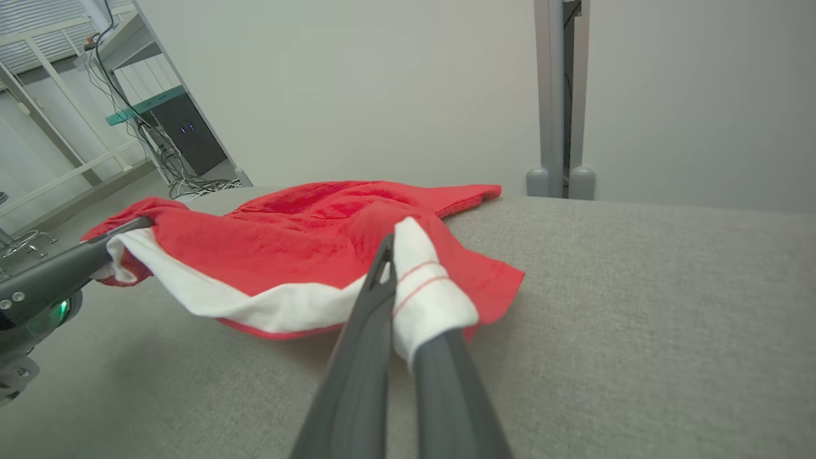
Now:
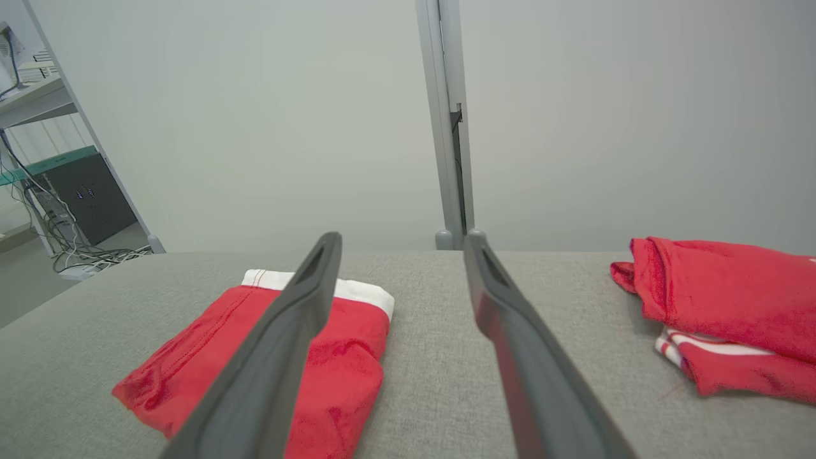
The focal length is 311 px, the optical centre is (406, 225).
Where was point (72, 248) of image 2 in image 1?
[183, 179]
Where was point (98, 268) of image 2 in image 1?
[202, 196]
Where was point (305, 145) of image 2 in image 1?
[374, 64]
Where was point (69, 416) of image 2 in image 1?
[128, 360]
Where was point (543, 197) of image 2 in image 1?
[689, 128]
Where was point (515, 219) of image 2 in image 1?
[640, 158]
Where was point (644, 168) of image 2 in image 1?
out of view
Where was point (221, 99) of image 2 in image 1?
[283, 15]
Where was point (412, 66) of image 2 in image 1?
out of view
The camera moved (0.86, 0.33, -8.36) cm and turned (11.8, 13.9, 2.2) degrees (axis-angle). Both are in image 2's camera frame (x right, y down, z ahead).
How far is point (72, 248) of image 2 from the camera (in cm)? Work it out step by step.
In image 1: (183, 179)
Lens distortion: too large to triangulate
Depth: about 160.1 cm
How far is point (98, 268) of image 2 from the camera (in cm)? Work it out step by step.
In image 1: (202, 196)
Lens distortion: too large to triangulate
Depth: about 136.8 cm
